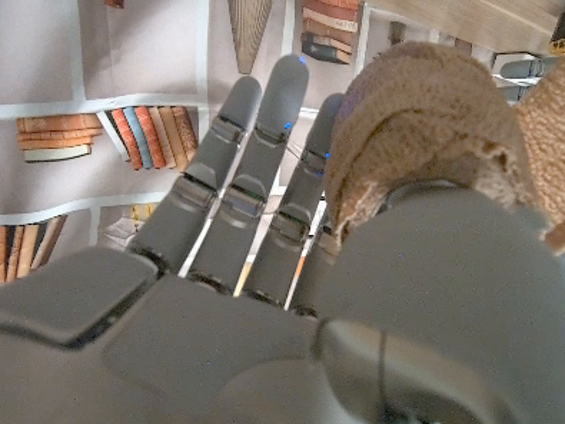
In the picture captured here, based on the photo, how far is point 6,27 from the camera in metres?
0.457

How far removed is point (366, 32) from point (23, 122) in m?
0.621

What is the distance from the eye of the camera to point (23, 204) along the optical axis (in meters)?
0.529

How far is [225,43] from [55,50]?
0.256 meters

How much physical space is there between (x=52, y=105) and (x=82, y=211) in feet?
0.540

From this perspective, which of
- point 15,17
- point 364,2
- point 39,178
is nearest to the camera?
point 15,17

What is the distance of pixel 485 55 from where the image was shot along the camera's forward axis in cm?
77.9

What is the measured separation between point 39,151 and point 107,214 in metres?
0.133

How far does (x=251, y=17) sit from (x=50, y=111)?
34.9cm

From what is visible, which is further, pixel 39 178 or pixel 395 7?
pixel 395 7

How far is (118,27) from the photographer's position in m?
0.494

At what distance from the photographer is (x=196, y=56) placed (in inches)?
21.86

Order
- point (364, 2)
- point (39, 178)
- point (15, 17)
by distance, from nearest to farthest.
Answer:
1. point (15, 17)
2. point (39, 178)
3. point (364, 2)

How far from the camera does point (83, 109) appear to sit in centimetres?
50.6

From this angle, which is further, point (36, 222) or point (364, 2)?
point (364, 2)

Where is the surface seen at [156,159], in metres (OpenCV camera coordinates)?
(-0.222, -0.084, 0.567)

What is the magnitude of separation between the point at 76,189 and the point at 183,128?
207 mm

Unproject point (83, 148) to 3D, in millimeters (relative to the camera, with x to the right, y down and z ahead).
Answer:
(-328, -96, 532)

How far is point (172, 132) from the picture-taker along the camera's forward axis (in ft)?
1.862

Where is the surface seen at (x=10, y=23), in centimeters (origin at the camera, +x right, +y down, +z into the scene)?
(-38.0, -24.2, 45.7)

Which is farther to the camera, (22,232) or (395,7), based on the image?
(395,7)

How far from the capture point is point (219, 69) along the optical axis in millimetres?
577

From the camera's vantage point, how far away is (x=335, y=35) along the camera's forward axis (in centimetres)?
62.1
